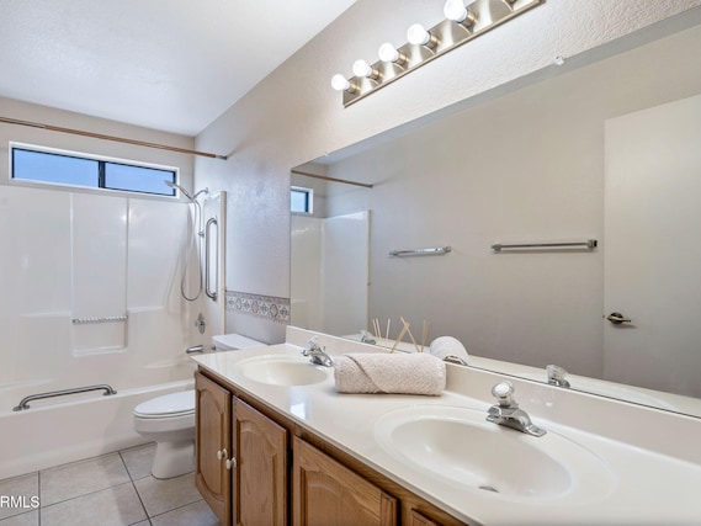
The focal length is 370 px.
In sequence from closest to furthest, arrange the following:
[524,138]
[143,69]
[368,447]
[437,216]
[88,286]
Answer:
1. [368,447]
2. [524,138]
3. [437,216]
4. [143,69]
5. [88,286]

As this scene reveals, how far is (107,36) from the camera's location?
2.02 m

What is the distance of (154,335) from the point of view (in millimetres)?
3227

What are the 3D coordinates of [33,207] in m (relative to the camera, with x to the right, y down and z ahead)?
(-2.39, -0.42, 2.73)

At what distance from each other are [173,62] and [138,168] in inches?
60.9

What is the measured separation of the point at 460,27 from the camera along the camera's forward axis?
126 centimetres

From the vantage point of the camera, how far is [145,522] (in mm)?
1777

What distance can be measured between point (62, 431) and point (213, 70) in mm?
2519

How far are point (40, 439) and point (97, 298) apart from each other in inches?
44.0

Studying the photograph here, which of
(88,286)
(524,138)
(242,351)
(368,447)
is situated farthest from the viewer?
(88,286)

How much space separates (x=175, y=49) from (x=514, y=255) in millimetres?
2217

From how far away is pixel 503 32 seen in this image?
1176mm

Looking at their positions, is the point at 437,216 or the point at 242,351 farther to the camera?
the point at 242,351

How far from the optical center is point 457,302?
133 centimetres

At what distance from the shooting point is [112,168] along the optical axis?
3334 mm

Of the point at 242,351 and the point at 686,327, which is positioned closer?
the point at 686,327

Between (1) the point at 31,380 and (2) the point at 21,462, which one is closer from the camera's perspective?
(2) the point at 21,462

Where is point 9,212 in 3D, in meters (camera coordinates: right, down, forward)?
(-2.49, -0.37, 2.63)

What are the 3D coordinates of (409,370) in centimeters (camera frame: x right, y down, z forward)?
(19, 35, 120)

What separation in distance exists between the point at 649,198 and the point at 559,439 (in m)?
0.64

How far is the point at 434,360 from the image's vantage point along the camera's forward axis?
1.22 meters

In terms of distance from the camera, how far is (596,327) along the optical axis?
39.7 inches

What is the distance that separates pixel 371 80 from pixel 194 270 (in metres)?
2.60
